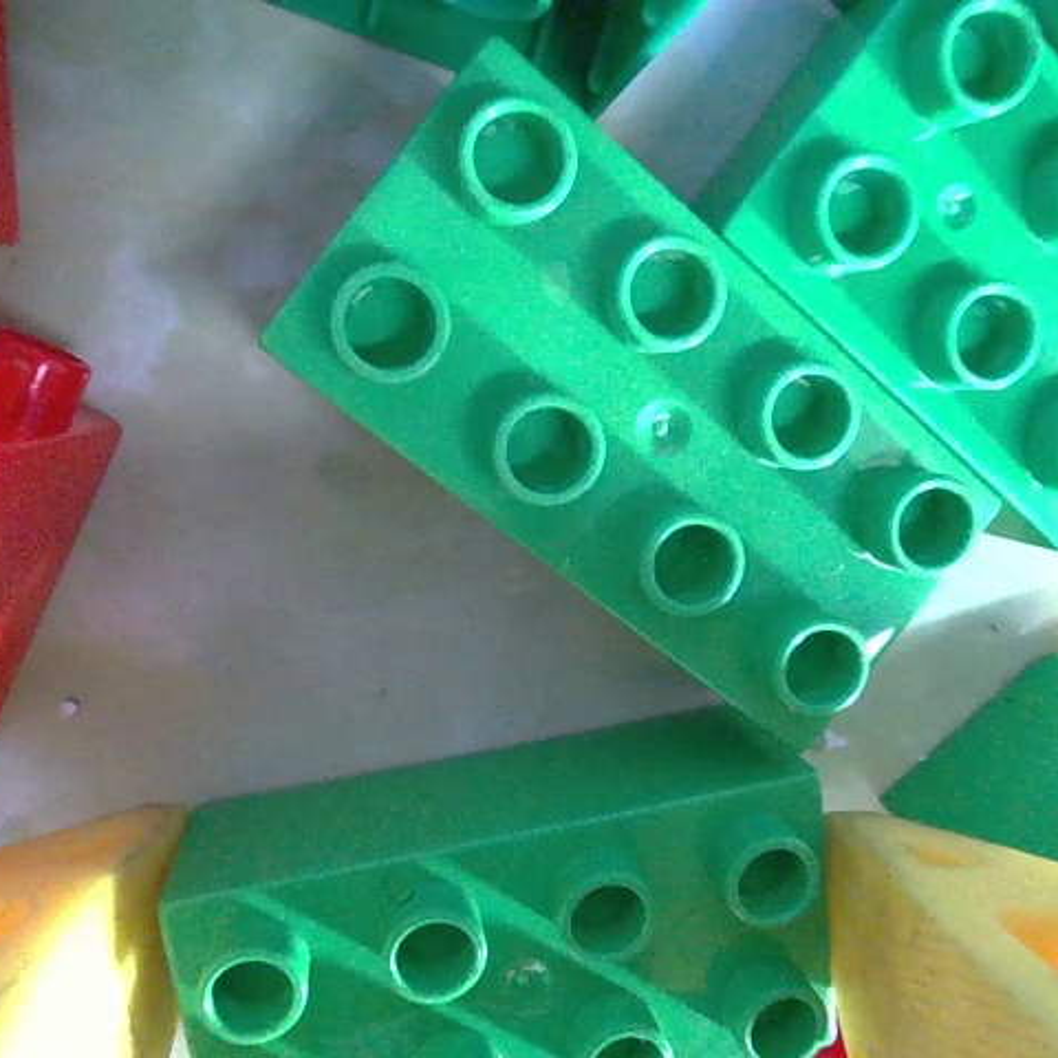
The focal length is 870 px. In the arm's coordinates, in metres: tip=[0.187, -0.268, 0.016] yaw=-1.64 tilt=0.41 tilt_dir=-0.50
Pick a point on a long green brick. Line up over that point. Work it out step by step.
Long green brick: at (640, 441)
Going straight down, the gripper lands at: (505, 799)
Error right in the image ~ 0.008 m
Error up in the image ~ 0.040 m
Image right, in the arm's axes = (cos(yaw), sin(yaw)) = (cos(-1.64), sin(-1.64)) = (-0.069, -0.998)
Image up, in the arm's axes = (-sin(yaw), cos(yaw)) = (0.998, -0.069)
Move = error right * image right + error up * image up = 0.008 * (-0.069, -0.998) + 0.040 * (0.998, -0.069) = (0.039, -0.011) m
Target = tip + move = (0.187, -0.268) + (0.039, -0.011) = (0.226, -0.279) m
Length of the move = sqrt(0.039**2 + (-0.011)**2) = 0.041 m
Already lined up (within 0.02 m)? 0.041 >= 0.02, so no
